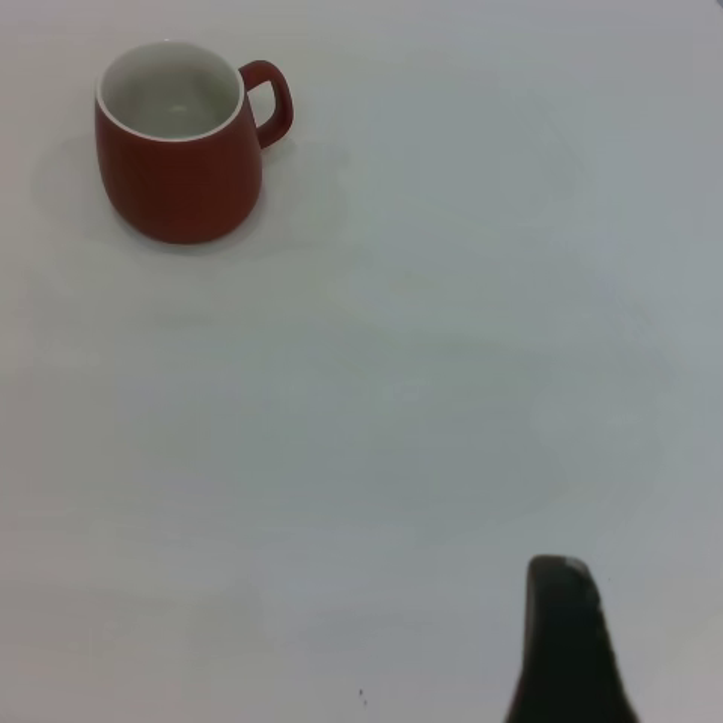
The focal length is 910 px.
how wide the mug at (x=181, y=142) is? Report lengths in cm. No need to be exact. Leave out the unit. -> 9
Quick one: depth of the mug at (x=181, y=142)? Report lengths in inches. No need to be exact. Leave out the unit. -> 19
